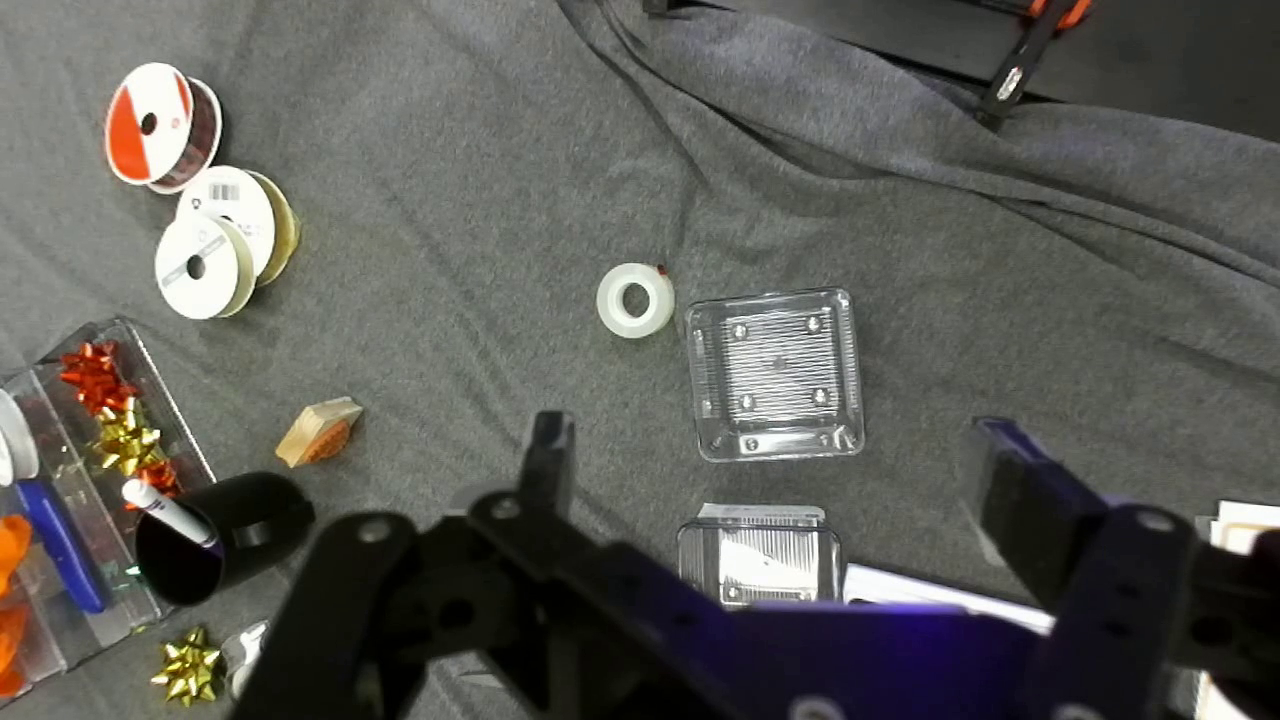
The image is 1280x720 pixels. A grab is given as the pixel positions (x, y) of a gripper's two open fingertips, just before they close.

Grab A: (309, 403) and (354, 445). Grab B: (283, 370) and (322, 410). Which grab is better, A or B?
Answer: A

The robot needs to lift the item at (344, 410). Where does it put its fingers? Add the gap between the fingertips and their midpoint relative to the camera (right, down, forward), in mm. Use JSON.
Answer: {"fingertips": [[303, 402], [351, 457]], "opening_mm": 61, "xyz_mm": [-254, 54, 597]}

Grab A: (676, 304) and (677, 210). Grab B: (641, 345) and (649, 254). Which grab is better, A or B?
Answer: B

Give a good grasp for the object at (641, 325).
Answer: [[631, 247], [640, 350]]

